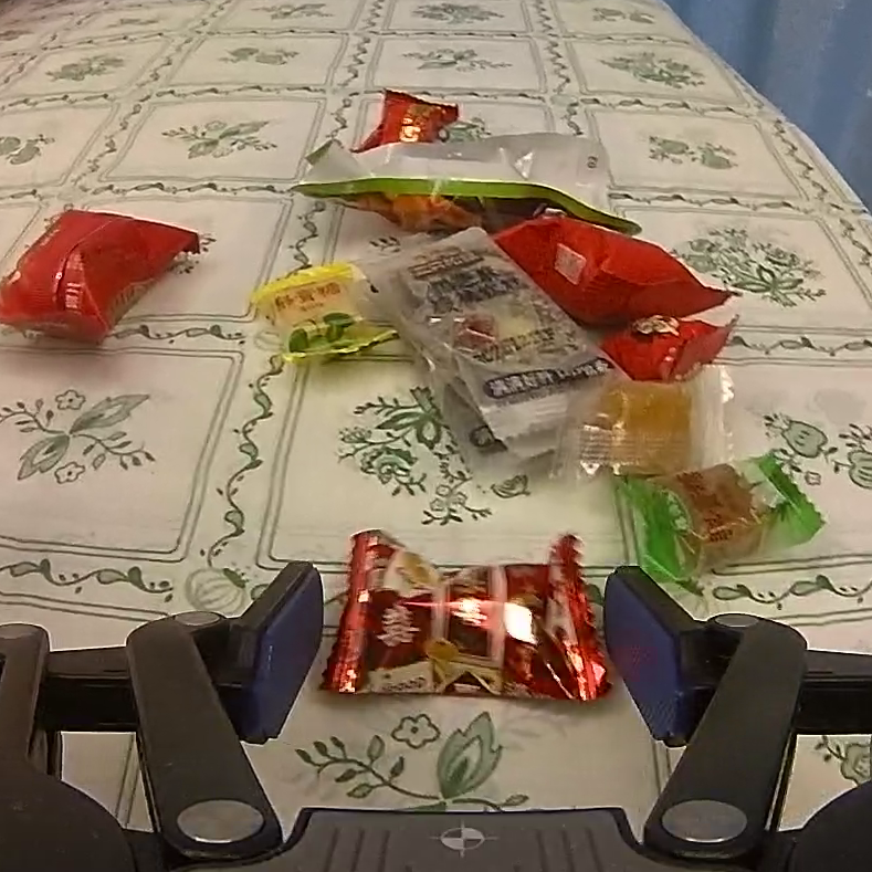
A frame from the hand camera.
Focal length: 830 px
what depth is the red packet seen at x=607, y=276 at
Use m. 0.220 metres
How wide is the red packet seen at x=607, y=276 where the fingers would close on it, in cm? 2.7 centimetres
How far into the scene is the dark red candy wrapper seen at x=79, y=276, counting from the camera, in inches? 8.4 inches
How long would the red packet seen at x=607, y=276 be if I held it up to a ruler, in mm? 64 millimetres
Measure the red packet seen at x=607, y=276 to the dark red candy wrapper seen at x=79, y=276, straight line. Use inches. 5.8 inches
